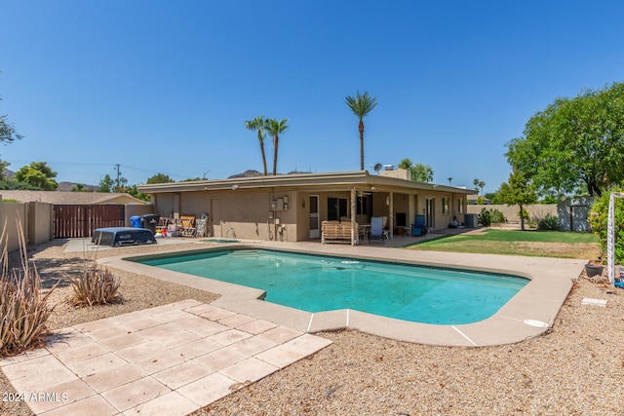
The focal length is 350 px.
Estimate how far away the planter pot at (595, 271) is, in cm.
691.8
